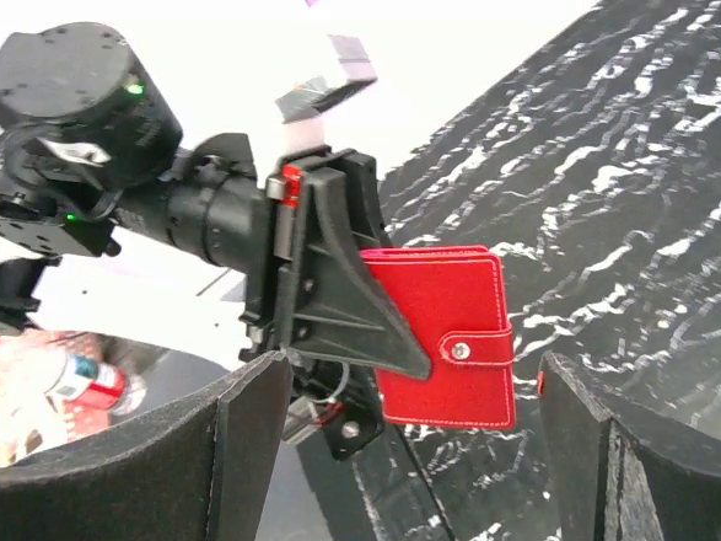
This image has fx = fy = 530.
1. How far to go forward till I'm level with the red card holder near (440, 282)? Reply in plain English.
102 mm from the fingertips.
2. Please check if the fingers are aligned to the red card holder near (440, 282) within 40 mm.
no
